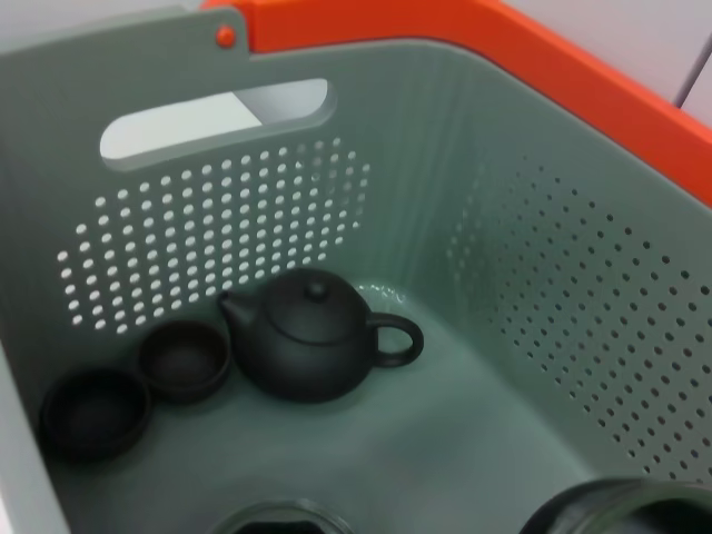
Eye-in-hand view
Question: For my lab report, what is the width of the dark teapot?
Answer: 8.1 centimetres, roughly.

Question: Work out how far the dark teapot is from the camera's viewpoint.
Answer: Looks like 34.4 centimetres.

